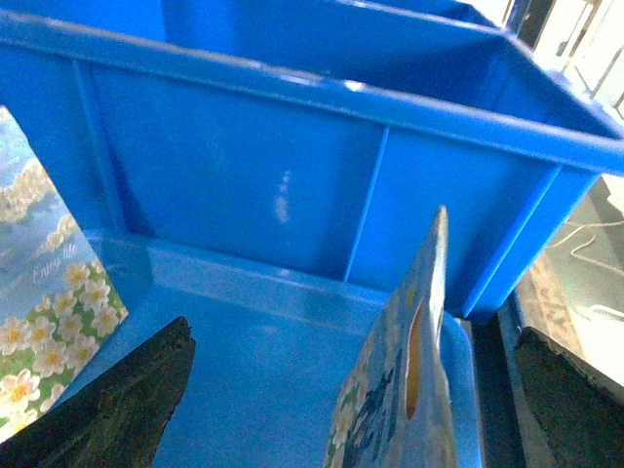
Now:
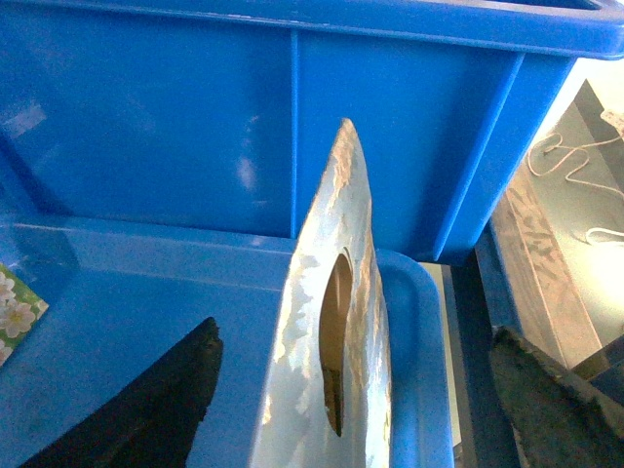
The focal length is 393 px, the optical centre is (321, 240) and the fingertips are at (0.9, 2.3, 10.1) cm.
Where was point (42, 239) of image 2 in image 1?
[128, 254]
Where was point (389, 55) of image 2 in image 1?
[456, 153]
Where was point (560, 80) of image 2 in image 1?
[586, 187]
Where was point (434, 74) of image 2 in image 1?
[489, 171]
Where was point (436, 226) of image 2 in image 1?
[470, 289]
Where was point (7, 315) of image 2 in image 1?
[100, 316]
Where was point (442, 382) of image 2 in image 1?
[472, 417]
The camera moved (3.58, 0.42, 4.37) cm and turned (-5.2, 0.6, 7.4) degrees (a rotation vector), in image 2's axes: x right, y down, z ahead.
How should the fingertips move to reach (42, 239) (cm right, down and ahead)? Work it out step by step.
Same point in image 1: (128, 254)
Lens distortion: small
Without the rotation = (128, 254) rotated by (5.2, -0.6, -7.4) degrees = (124, 243)
Shift in x = 124 - 42 = 82 px
Pixels from centre = 124 - 321 = -197 px
Depth = (focal length · move right - pixels from centre · move ahead) / shift = (393 · 3.58 - (-197) · 4.37) / 82 = (1406.94 - (-860.89)) / 82 = 2267.83 / 82 = 27.7 cm
Right of the camera ≈ -19.9 cm
Down from the camera ≈ 0.0 cm
From the fingertips = (right, down, depth) - fingertips = (-19.9, 0.0, 27.7) - (0.9, 2.3, 10.1) = (-20.8, -2.3, 17.6) cm
If I closed now, would that point be between the fingertips? no
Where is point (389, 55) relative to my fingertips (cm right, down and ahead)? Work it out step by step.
Same point in image 1: (456, 153)
Lens distortion: small
Without the rotation = (456, 153) rotated by (5.2, -0.6, -7.4) degrees = (440, 98)
Shift in x = 440 - 389 = 51 px
Pixels from centre = 440 - 321 = 119 px
Depth = (focal length · move right - pixels from centre · move ahead) / shift = (393 · 3.58 - 119 · 4.37) / 51 = (1406.94 - 520.03) / 51 = 886.91 / 51 = 17.4 cm
Right of the camera = (x - centre x) · depth / focal length = (389 - 321) · 17.4 / 393 = 3.0 cm
Down from the camera = (y - centre y) · depth / focal length = (55 - 240) · 17.4 / 393 = -8.2 cm
From the fingertips = (right, down, depth) - fingertips = (3.0, -8.2, 17.4) - (0.9, 2.3, 10.1) = (2.1, -10.5, 7.3) cm
If I closed now, would that point be between the fingertips? no
